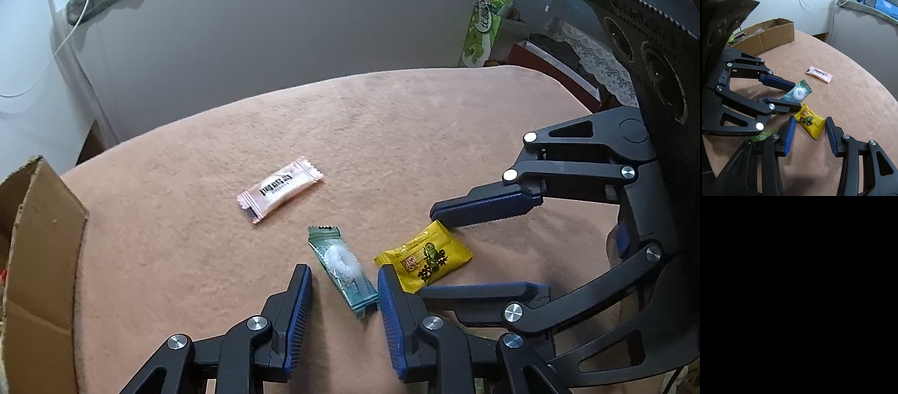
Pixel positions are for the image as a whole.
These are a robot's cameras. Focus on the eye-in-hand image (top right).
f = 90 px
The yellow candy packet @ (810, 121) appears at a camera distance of 12 cm.
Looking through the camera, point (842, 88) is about 15 cm away.
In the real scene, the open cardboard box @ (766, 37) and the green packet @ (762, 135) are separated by 23 cm, point to point.
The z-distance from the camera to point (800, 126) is 12 cm.
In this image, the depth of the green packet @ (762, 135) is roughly 12 cm.
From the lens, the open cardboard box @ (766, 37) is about 20 cm away.
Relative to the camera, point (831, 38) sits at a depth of 63 cm.
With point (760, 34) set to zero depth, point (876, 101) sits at -5 cm.
